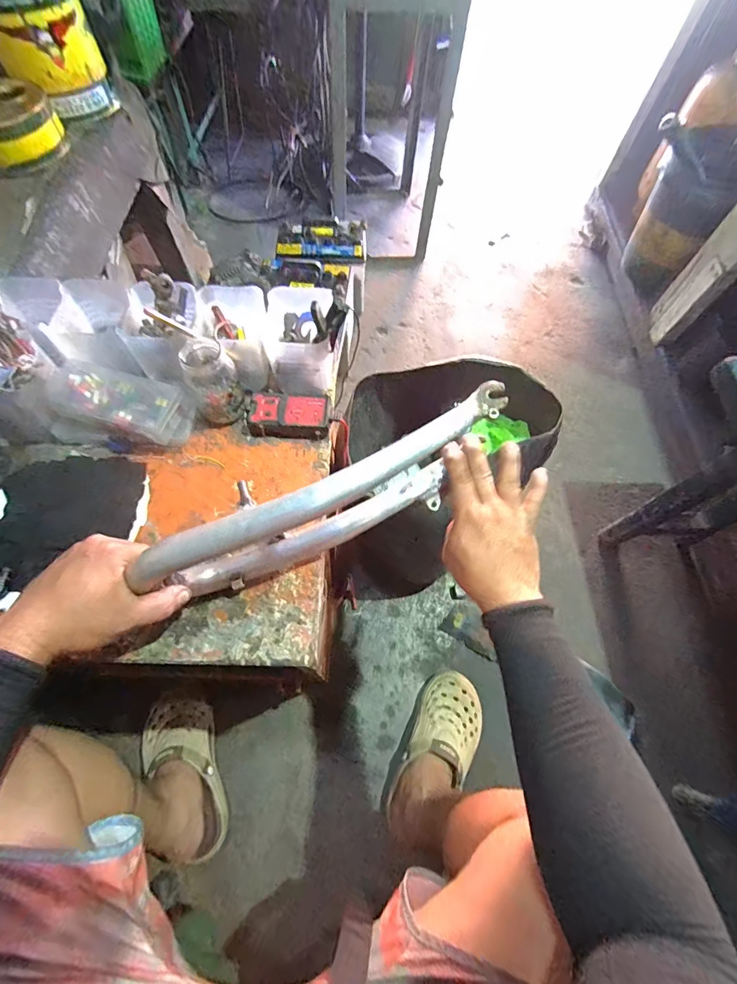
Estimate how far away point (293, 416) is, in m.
0.550
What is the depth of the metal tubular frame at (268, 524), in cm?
42.1
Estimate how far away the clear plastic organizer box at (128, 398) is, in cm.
54.4
